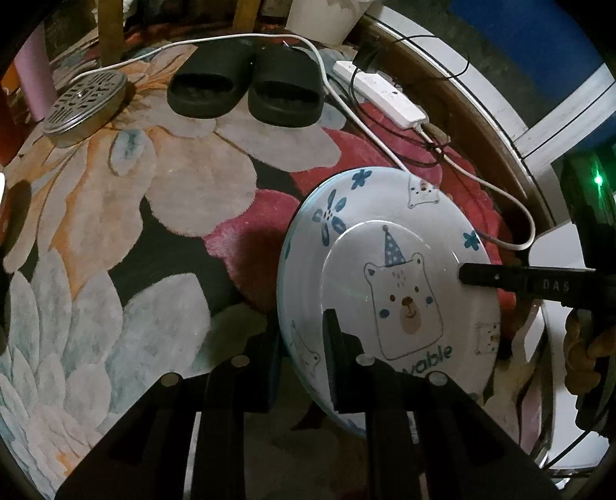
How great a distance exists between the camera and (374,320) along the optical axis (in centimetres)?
13.9

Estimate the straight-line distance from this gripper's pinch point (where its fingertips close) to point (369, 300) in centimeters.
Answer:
4.2

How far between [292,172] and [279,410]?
217 millimetres

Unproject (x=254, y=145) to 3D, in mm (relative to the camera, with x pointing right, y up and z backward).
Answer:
(-54, 116, -227)

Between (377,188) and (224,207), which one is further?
(224,207)

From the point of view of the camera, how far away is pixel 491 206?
0.365 metres

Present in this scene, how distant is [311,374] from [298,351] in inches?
0.56

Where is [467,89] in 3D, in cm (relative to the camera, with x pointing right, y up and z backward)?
(35.9, 37.2, -33.6)

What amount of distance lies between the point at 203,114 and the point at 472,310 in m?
0.327

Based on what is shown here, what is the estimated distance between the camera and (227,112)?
0.231 metres

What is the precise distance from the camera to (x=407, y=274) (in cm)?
15.7

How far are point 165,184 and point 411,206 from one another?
0.212 metres

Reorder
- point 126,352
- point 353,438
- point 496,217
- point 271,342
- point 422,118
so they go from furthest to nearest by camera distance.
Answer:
1. point 496,217
2. point 422,118
3. point 353,438
4. point 126,352
5. point 271,342

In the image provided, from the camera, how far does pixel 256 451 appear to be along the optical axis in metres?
0.136

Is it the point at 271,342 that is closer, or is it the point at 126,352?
the point at 271,342

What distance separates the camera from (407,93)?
413mm

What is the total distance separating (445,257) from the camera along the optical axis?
165mm

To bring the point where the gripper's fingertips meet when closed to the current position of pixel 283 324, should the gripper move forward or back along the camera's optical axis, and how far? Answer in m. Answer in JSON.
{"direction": "back", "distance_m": 0.028}

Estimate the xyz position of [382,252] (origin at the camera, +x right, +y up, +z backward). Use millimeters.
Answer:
(52, 2, -156)

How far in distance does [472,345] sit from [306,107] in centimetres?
29.8

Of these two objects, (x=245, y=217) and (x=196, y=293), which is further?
(x=245, y=217)

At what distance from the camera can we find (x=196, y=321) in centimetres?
15.9

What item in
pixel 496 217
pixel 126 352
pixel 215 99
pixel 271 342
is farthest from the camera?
pixel 496 217

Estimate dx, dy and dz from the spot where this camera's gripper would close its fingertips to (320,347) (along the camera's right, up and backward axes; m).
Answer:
(0.008, -0.014, 0.011)

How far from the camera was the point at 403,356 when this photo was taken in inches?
5.41

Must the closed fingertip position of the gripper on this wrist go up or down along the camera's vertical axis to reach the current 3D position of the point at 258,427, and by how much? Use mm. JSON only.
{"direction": "down", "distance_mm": 96}

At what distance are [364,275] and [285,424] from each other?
131 mm
